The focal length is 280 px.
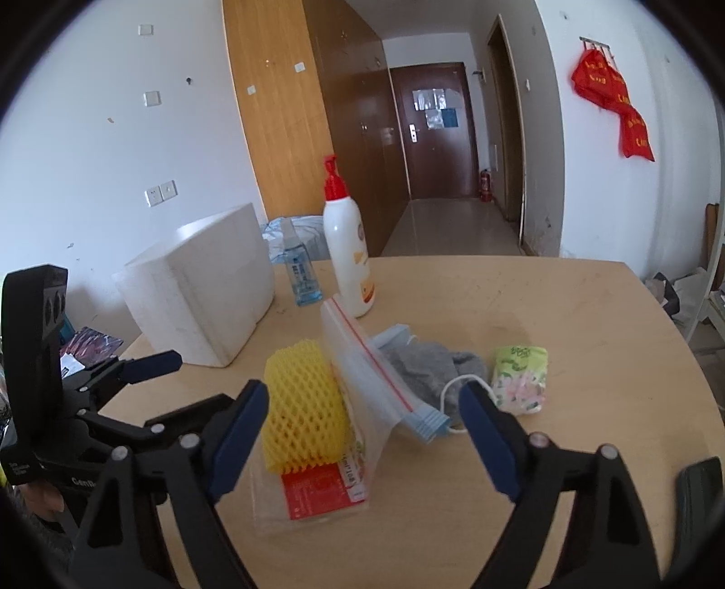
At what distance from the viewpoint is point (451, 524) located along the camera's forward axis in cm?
13.8

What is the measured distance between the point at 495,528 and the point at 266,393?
17.2cm

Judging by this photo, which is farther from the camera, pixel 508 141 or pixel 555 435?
pixel 508 141

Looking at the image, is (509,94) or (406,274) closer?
(406,274)

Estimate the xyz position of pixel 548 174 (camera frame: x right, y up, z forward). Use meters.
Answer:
(1.105, 0.802, 1.238)

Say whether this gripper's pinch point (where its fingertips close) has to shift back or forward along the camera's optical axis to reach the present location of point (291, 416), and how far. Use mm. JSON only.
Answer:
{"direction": "forward", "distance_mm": 61}

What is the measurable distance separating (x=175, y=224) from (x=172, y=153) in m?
0.379

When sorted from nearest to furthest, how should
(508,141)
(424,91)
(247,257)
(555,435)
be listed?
(555,435), (247,257), (508,141), (424,91)

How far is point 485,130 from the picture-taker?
2.893 m

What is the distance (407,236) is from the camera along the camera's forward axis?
2.617 metres

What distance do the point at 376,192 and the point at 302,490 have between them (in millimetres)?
2322

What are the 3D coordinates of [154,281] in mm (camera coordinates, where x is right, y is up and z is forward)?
(-230, 30, 242)

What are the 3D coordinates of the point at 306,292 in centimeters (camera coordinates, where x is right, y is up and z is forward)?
(-8.2, 2.3, 39.9)

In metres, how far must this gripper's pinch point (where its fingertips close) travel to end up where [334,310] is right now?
0.098

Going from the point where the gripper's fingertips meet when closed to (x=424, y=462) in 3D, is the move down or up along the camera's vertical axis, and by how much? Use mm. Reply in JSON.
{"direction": "down", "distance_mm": 80}

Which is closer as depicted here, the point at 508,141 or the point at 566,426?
the point at 566,426

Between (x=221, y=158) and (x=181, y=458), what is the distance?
172.8 cm

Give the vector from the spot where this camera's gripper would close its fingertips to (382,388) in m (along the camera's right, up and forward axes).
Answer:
(0.009, -0.005, 0.011)

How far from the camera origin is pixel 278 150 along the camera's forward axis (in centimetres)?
147.0

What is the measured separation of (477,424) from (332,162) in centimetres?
28.2

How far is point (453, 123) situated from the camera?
9.777ft

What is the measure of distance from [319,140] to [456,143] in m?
2.637

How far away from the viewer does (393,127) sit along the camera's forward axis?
2928 mm

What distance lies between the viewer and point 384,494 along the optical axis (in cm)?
16.9

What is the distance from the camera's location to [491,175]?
3.036 meters

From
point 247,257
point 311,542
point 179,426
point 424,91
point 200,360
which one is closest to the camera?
point 179,426

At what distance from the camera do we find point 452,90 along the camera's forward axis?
2.684 meters
